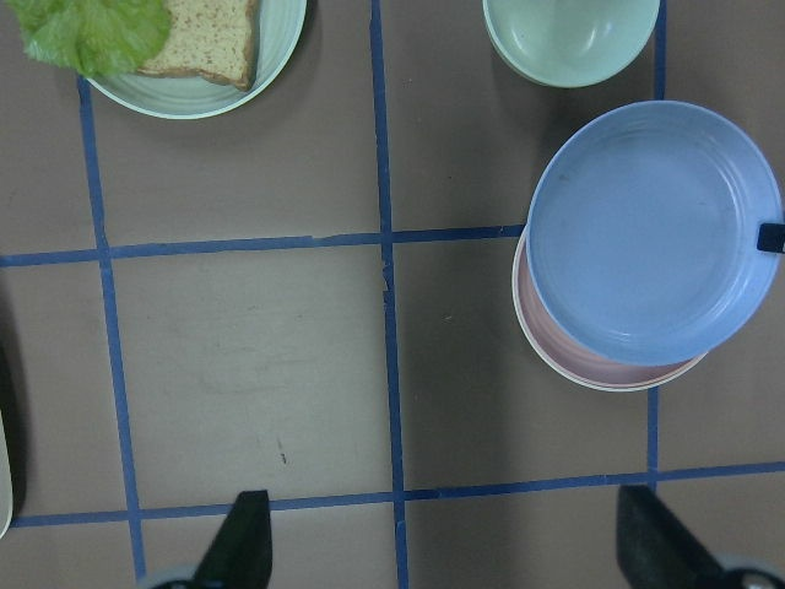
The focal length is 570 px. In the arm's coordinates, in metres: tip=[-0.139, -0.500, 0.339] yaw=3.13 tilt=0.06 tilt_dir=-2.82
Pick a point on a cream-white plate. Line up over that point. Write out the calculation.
Cream-white plate: pixel (156, 97)
Going straight down, the gripper lands at: (389, 325)
Error right in the picture ≈ -0.186 m
Error up in the picture ≈ 0.196 m
Picture right, in the arm's axes = (cos(yaw), sin(yaw)) = (cos(3.13), sin(3.13)) = (-1.000, 0.012)
Picture up, in the arm's axes = (-sin(yaw), cos(yaw)) = (-0.012, -1.000)
Move = error right · picture right + error up · picture up = -0.186 · (-1.000, 0.012) + 0.196 · (-0.012, -1.000) = (0.184, -0.198) m
New position = tip + move = (-0.139, -0.500) + (0.184, -0.198) = (0.045, -0.698) m
Length of the move = √(0.184² + (-0.198)²) = 0.270 m
Lined up before moving (within 0.02 m)? 0.270 ≥ 0.02, so no
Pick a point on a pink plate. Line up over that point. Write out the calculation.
Pink plate: pixel (586, 368)
Going straight down, the gripper lands at: (389, 325)
Error right in the picture ≈ 0.175 m
Error up in the picture ≈ -0.043 m
Picture right, in the arm's axes = (cos(yaw), sin(yaw)) = (cos(3.13), sin(3.13)) = (-1.000, 0.012)
Picture up, in the arm's axes = (-sin(yaw), cos(yaw)) = (-0.012, -1.000)
Move = error right · picture right + error up · picture up = 0.175 · (-1.000, 0.012) + (-0.043) · (-0.012, -1.000) = (-0.174, 0.045) m
New position = tip + move = (-0.139, -0.500) + (-0.174, 0.045) = (-0.313, -0.455) m
Length of the move = √((-0.174)² + 0.045²) = 0.180 m
Lined up before moving (within 0.02 m)? 0.180 ≥ 0.02, so no
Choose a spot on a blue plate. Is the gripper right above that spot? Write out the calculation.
Blue plate: pixel (653, 203)
Going straight down, the gripper lands at: (389, 325)
Error right in the picture ≈ 0.232 m
Error up in the picture ≈ 0.102 m
Picture right, in the arm's axes = (cos(yaw), sin(yaw)) = (cos(3.13), sin(3.13)) = (-1.000, 0.012)
Picture up, in the arm's axes = (-sin(yaw), cos(yaw)) = (-0.012, -1.000)
Move = error right · picture right + error up · picture up = 0.232 · (-1.000, 0.012) + 0.102 · (-0.012, -1.000) = (-0.233, -0.099) m
New position = tip + move = (-0.139, -0.500) + (-0.233, -0.099) = (-0.372, -0.599) m
Length of the move = √((-0.233)² + (-0.099)²) = 0.253 m
Lined up (within 0.02 m)? 0.253 ≥ 0.02, so no
